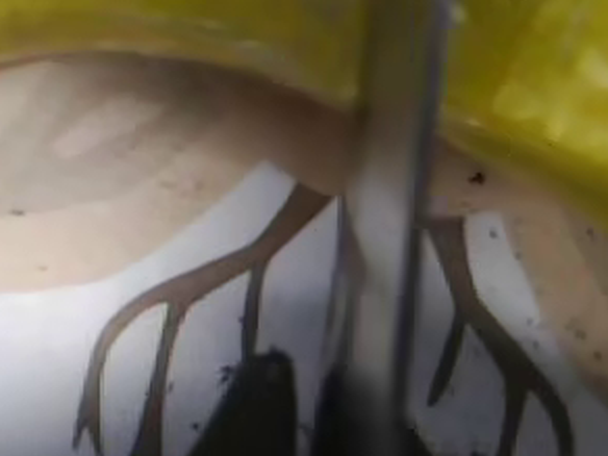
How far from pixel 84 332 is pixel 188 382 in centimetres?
1.5

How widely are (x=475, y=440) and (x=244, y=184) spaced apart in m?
0.04

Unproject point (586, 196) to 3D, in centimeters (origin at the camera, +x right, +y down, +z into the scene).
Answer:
(3.0, -0.3, 11.1)

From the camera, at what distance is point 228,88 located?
5.17 inches

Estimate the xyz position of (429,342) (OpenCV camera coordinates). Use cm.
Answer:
(1.7, 1.5, 13.6)

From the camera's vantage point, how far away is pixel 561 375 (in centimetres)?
13.7

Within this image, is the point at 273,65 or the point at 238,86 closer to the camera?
the point at 273,65

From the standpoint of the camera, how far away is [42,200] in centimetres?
13.1

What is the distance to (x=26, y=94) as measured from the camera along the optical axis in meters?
0.13

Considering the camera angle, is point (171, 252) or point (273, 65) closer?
point (273, 65)

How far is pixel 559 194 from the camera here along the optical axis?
11.4 centimetres

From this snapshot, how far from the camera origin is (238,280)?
0.438ft

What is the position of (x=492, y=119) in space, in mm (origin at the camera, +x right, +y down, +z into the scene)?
(20, -11, 106)

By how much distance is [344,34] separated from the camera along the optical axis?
0.10m

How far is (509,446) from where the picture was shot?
138 millimetres

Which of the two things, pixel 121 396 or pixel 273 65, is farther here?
pixel 121 396

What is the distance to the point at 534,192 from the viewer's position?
0.14 meters

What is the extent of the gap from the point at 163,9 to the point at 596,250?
6.8 cm

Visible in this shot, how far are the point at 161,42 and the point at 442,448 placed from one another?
66 mm
